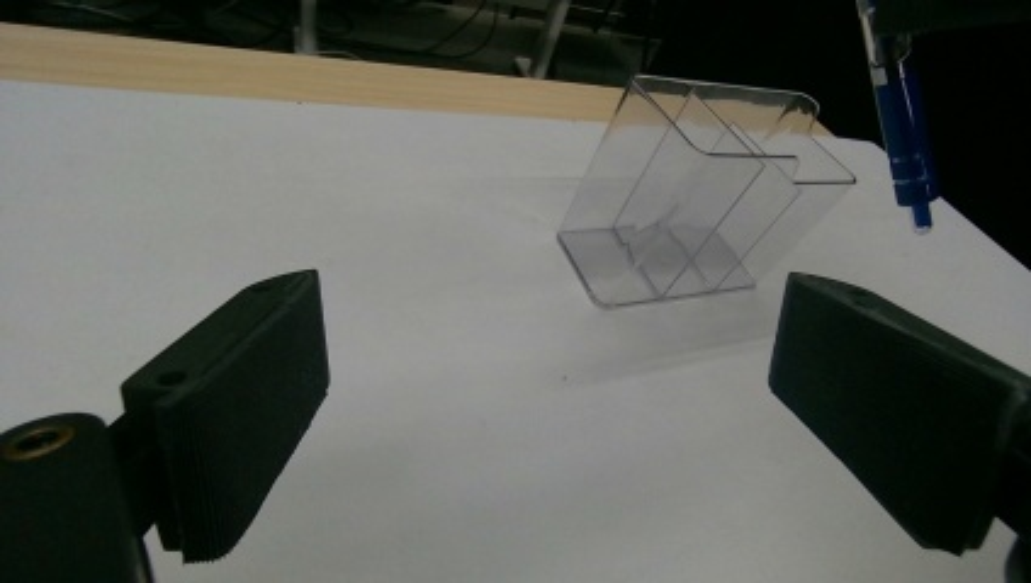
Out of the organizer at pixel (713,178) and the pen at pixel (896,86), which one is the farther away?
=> organizer
